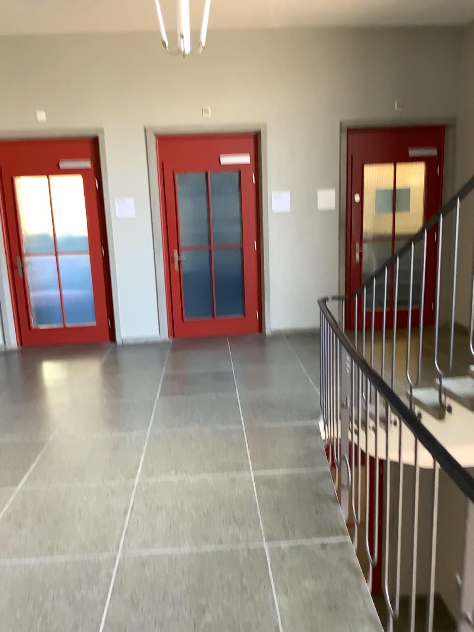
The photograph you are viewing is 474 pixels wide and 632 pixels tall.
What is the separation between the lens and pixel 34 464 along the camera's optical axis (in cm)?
334

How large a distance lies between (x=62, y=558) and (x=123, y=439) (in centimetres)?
125

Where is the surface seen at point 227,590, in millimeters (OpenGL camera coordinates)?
(-37, -1178, -2203)

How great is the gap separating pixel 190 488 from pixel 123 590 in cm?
82

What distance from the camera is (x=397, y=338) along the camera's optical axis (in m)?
3.16

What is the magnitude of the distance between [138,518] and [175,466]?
565 mm

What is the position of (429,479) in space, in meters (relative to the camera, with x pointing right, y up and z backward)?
(0.57, -0.50, -1.54)

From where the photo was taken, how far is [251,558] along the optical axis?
2.40 m

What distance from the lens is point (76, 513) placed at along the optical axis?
278 cm

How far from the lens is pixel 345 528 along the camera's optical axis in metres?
2.51

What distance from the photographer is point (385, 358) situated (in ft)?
10.8

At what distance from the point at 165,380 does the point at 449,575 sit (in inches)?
146

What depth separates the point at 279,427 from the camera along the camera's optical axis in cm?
383

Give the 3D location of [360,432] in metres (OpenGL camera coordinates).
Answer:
(0.55, -0.55, -2.33)

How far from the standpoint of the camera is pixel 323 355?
144 inches

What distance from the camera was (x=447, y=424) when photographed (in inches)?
109

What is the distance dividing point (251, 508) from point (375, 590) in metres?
0.82

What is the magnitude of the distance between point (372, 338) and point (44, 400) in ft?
9.17
